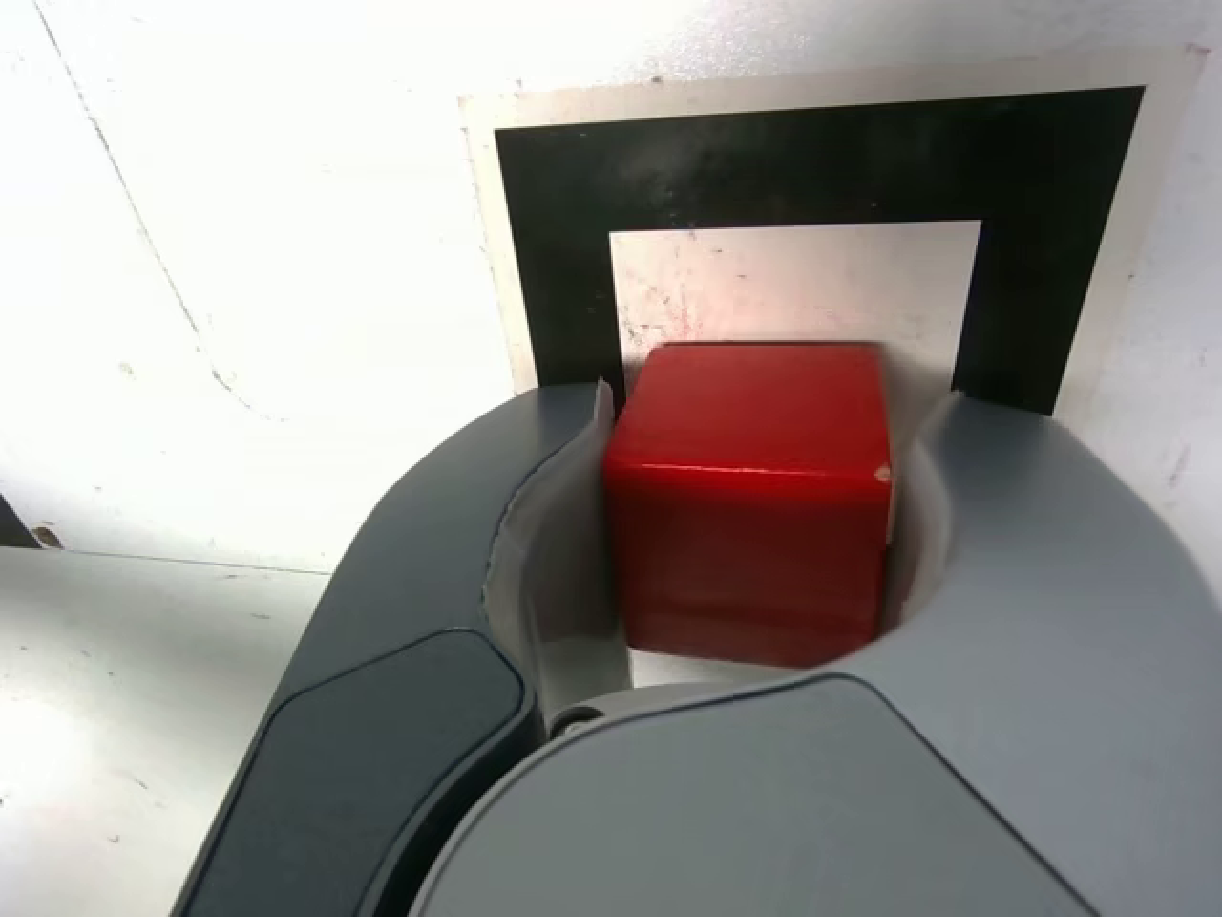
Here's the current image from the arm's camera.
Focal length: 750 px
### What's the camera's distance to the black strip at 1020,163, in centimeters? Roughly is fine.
Approx. 11 cm

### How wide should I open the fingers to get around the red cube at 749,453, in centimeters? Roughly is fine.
Approx. 4 cm

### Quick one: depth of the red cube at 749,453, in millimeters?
Approx. 107 mm

